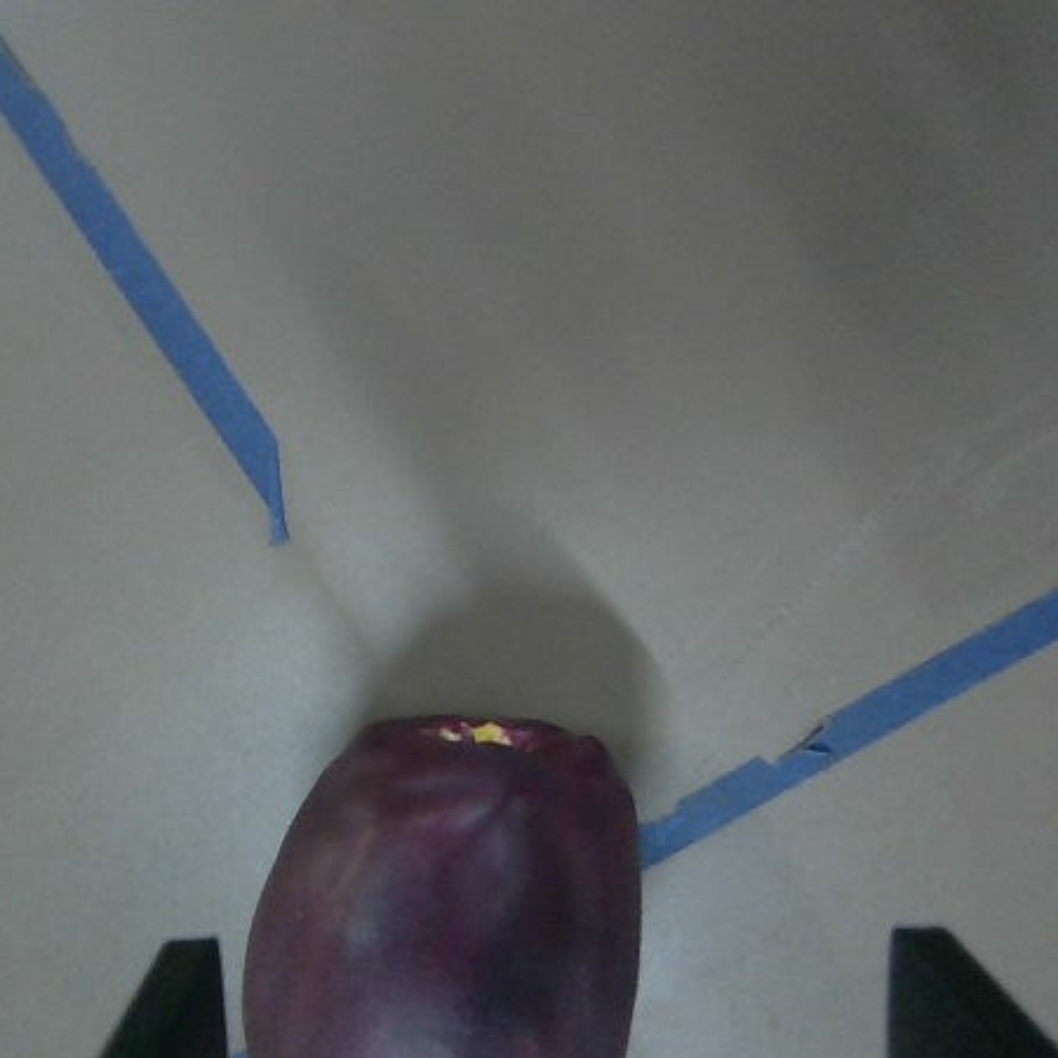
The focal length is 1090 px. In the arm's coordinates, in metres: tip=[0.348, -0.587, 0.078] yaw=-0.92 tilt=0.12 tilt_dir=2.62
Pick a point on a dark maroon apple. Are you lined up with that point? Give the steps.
Dark maroon apple: pixel (445, 939)
Going straight down, the gripper lands at: (558, 871)
Error right in the picture ≈ -0.020 m
Error up in the picture ≈ -0.011 m
Picture right, in the arm's axes = (cos(yaw), sin(yaw)) = (cos(-0.92), sin(-0.92)) = (0.606, -0.796)
Picture up, in the arm's axes = (-sin(yaw), cos(yaw)) = (0.796, 0.606)
Move = error right × picture right + error up × picture up = -0.020 × (0.606, -0.796) + (-0.011) × (0.796, 0.606) = (-0.021, 0.009) m
Target = tip + move = (0.348, -0.587) + (-0.021, 0.009) = (0.327, -0.578) m
Distance to move = √((-0.021)² + 0.009²) = 0.023 m
Lined up (within 0.02 m)? 0.023 ≥ 0.02, so no
